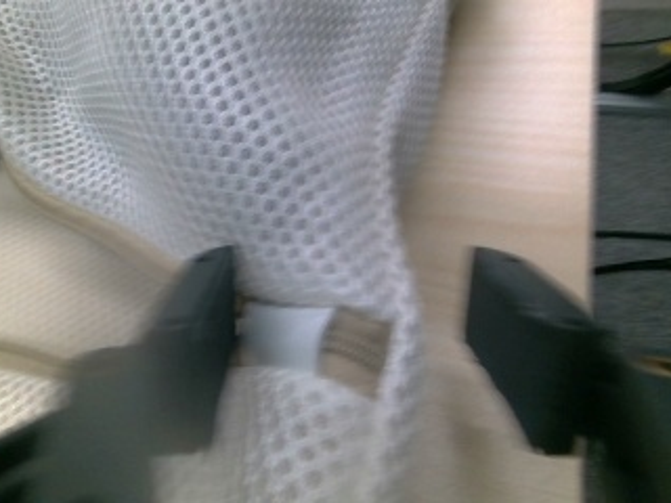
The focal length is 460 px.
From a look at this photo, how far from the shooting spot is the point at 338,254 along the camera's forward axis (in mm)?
98

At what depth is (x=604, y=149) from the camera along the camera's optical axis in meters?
0.995

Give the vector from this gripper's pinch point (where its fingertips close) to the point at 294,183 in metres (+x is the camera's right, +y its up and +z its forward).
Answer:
(-0.012, 0.021, -0.016)

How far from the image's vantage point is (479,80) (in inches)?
7.93

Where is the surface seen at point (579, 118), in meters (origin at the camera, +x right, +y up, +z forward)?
(0.095, 0.052, 0.182)

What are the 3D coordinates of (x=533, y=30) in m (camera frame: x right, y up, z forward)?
(0.092, 0.103, 0.216)

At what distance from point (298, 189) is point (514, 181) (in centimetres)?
10.4

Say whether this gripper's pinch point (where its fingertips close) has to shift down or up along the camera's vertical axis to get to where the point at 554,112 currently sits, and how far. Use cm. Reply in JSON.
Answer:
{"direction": "up", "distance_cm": 6.2}

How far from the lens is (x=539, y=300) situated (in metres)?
0.080

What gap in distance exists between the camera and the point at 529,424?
79 mm

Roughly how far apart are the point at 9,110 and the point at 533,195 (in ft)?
0.614

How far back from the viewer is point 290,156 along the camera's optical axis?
96 mm

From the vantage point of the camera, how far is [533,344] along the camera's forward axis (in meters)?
0.077

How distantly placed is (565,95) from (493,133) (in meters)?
0.035

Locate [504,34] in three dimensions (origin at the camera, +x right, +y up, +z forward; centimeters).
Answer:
(7.9, 10.2, 21.7)

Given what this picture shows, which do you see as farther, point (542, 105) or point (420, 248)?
point (542, 105)

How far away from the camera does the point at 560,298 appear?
8.0 centimetres

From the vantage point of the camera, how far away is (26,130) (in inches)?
5.99

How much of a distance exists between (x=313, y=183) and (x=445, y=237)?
76 mm

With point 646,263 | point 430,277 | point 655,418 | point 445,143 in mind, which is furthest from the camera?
point 646,263

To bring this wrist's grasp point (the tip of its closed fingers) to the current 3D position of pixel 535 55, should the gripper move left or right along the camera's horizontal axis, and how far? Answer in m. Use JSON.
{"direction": "right", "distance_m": 0.086}

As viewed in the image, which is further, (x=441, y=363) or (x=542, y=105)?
(x=542, y=105)

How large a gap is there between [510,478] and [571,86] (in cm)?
15.4

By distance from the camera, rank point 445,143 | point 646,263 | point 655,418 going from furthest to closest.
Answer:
1. point 646,263
2. point 445,143
3. point 655,418

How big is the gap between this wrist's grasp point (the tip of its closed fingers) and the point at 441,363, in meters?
0.038

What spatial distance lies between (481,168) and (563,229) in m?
0.037

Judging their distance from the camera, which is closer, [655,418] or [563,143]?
[655,418]
